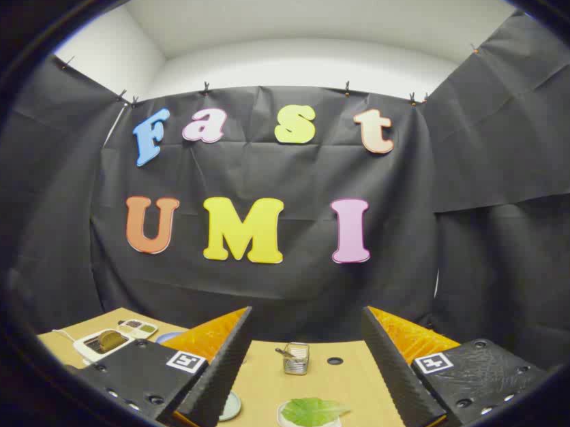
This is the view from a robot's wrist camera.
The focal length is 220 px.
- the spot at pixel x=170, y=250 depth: 93 centimeters.
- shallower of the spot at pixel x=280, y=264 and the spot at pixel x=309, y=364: The spot at pixel x=309, y=364.
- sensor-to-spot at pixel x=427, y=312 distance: 77 centimeters.
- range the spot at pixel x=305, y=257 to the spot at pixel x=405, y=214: 49 centimeters.
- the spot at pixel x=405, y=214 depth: 87 centimeters.
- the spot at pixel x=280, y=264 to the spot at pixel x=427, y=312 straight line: 75 centimeters.
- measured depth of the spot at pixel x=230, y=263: 93 centimeters.
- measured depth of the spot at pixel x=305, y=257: 91 centimeters.
